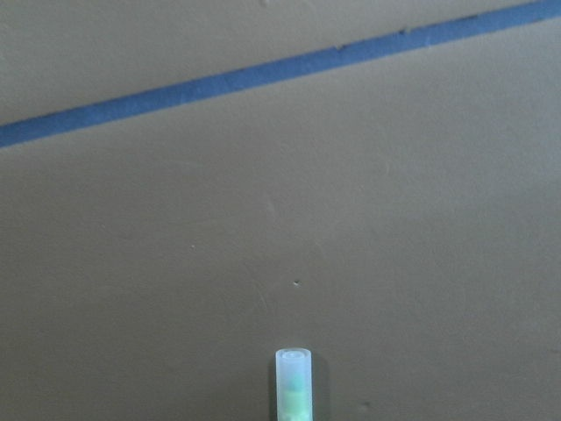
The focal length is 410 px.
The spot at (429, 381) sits 0.19 m from the camera.
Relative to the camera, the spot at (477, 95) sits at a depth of 0.19 m.
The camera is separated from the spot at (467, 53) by 0.19 m.
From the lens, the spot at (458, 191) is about 0.19 m away.
